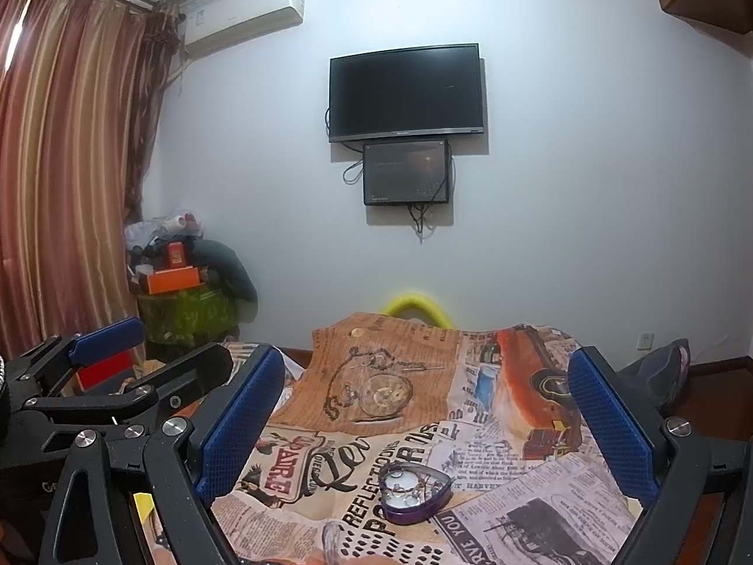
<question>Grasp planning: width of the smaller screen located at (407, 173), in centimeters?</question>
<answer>39 centimeters</answer>
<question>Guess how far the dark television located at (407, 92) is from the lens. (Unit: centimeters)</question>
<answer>153 centimeters</answer>
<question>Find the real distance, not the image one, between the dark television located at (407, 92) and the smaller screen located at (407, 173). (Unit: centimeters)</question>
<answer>38 centimeters</answer>
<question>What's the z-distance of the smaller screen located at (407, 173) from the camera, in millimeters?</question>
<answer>1586 millimeters</answer>
